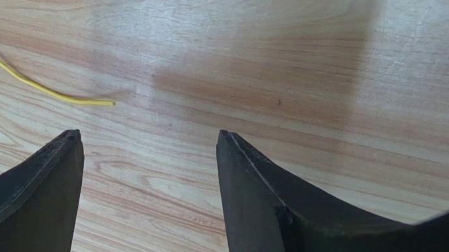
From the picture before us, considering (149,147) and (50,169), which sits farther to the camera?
(149,147)

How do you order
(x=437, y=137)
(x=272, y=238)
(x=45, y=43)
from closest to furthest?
(x=272, y=238), (x=437, y=137), (x=45, y=43)

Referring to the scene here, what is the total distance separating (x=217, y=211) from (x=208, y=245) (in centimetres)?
1.9

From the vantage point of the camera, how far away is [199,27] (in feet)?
0.537

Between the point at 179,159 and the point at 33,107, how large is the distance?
0.251 ft

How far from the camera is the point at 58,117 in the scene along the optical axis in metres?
0.193

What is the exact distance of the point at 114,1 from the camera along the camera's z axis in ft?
0.546

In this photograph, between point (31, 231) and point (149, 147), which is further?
point (149, 147)

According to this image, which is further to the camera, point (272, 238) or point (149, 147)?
point (149, 147)

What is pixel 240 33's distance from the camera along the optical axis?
16.1 cm

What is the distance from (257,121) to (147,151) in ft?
0.169

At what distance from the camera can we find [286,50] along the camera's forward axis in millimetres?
160

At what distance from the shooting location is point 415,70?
15.4 cm

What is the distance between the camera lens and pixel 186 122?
17.9cm

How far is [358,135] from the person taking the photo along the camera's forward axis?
0.166m

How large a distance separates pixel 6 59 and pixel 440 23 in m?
0.178

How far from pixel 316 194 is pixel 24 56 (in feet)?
0.498

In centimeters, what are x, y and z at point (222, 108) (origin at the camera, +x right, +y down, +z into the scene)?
(-0.1, -0.7, 17.3)

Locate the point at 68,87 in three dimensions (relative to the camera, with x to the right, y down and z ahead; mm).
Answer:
(-71, -18, 186)

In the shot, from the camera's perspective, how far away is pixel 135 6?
16.6 centimetres

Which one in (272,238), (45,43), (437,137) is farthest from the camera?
(45,43)

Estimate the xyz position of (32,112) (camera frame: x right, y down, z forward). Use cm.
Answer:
(-9.4, -0.6, 19.5)

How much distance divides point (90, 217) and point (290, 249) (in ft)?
0.519
